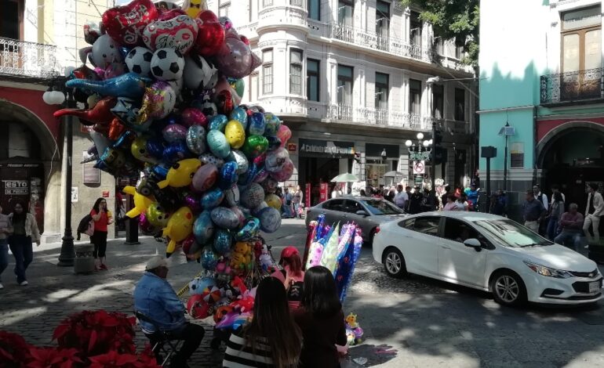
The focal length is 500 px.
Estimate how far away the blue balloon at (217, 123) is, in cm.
595.3
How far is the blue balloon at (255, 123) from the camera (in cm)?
620.7
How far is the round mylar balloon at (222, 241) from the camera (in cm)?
600.0
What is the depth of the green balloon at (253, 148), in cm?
614.8
